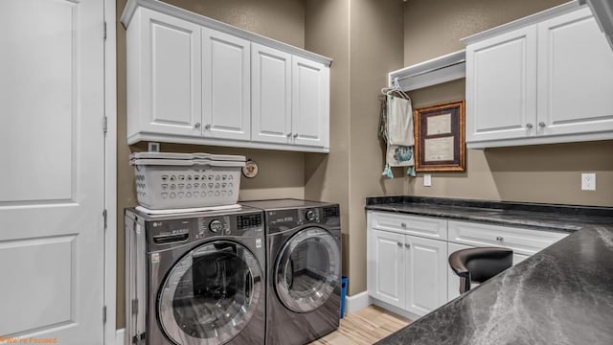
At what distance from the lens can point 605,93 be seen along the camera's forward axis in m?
1.85

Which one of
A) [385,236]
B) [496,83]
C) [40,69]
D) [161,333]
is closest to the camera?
[161,333]

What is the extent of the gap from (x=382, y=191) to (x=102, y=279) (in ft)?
8.04

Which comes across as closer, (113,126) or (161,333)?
(161,333)

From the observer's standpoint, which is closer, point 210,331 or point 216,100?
point 210,331

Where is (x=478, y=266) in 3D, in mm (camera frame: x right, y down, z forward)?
(746, 410, 1309)

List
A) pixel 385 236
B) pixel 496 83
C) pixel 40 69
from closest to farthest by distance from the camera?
pixel 40 69 < pixel 496 83 < pixel 385 236

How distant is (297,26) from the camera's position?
3.21 m

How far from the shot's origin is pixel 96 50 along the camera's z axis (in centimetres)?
210

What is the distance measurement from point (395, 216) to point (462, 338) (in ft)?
7.36

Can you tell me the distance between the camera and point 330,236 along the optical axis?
241 centimetres

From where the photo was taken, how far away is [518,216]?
2.19 m

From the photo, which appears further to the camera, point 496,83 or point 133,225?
point 496,83

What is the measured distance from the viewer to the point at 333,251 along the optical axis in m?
2.43

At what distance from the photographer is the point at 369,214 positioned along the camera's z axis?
2854 mm

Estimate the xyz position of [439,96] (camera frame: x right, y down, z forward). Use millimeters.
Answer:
(1319, -757, 2996)

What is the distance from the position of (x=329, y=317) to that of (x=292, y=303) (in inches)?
16.0

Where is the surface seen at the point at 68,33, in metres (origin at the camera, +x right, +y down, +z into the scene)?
(-1.58, -0.93, 2.00)

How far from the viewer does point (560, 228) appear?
69.7 inches

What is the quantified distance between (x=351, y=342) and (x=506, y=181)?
71.8 inches

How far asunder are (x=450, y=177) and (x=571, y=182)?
35.2 inches

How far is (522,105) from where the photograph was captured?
217cm

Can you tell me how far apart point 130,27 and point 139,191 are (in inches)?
44.9
